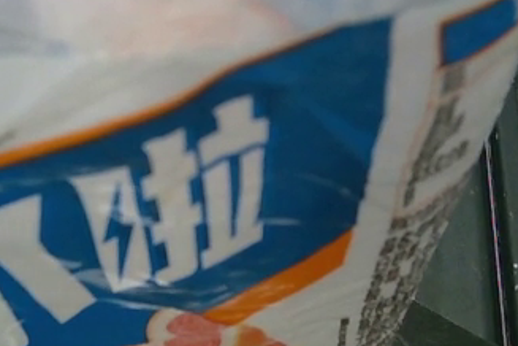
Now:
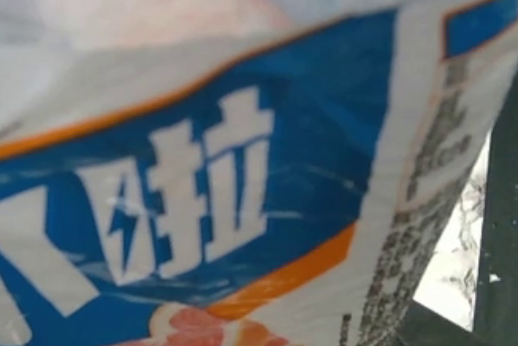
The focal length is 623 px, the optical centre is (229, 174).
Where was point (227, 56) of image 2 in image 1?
moved
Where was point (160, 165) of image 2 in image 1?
moved
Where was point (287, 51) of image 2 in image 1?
moved
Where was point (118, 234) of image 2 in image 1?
moved
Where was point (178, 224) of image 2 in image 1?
moved
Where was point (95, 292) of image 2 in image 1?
moved
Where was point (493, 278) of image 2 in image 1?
hidden
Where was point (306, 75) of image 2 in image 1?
moved
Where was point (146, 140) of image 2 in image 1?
moved
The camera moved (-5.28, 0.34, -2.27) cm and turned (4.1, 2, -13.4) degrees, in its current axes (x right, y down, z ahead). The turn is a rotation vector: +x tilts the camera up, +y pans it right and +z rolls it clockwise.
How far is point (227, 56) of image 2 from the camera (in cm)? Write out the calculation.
Same point in image 1: it moved, so can't triangulate
Estimated depth ~ 4.4 cm
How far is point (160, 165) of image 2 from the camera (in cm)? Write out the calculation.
Same point in image 1: it moved, so can't triangulate
Estimated depth ~ 5.0 cm
